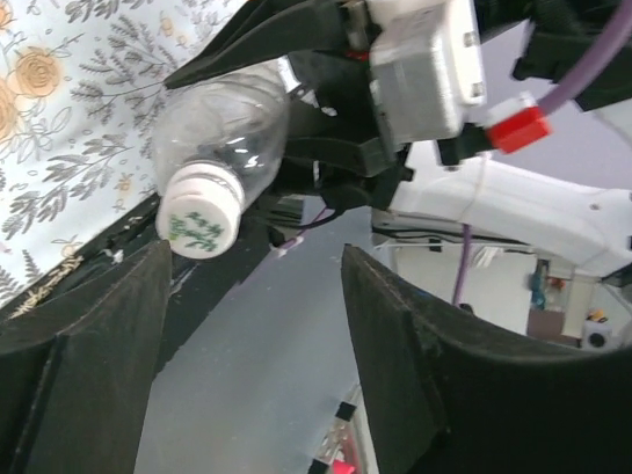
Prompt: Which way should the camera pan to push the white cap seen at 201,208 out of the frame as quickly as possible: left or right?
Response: right

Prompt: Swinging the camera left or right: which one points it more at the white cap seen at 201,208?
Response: left

